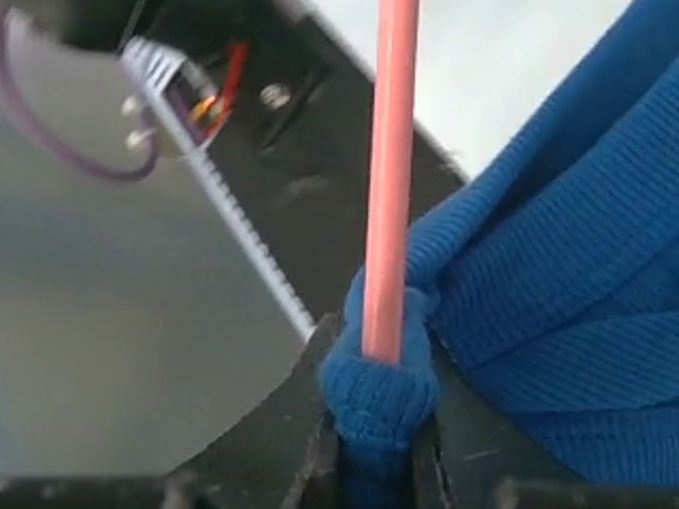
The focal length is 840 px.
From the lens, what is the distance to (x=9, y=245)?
0.698 m

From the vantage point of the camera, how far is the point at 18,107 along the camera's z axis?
711 millimetres

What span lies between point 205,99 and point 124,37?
0.315 ft

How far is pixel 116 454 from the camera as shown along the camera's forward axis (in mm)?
573

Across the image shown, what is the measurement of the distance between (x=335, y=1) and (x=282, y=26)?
3.8 cm

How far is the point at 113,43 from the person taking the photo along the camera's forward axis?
453mm

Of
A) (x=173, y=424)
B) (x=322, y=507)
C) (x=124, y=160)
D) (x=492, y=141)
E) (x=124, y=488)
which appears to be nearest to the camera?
(x=124, y=488)

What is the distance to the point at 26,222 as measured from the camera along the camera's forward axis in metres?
0.683

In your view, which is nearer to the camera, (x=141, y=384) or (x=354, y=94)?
(x=354, y=94)

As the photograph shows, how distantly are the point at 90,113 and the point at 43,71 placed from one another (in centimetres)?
9.2

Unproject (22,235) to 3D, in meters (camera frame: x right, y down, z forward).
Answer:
(-0.256, -0.016, 0.686)

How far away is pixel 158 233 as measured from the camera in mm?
566

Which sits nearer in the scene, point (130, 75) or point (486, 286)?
point (486, 286)

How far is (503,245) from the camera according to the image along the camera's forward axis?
153 mm

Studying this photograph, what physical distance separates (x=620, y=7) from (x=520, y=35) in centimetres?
5.1

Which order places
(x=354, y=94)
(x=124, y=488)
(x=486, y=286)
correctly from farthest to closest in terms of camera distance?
(x=354, y=94), (x=486, y=286), (x=124, y=488)

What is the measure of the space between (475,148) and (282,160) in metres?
0.131

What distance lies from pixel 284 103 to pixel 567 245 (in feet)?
1.158

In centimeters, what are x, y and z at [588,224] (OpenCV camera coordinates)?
(4.8, -0.6, 15.7)

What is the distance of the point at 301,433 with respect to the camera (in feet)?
0.307

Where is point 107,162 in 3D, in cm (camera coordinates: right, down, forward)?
(-16.8, -6.7, 61.4)

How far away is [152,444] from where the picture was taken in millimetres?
549

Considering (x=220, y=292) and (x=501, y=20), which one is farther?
(x=220, y=292)
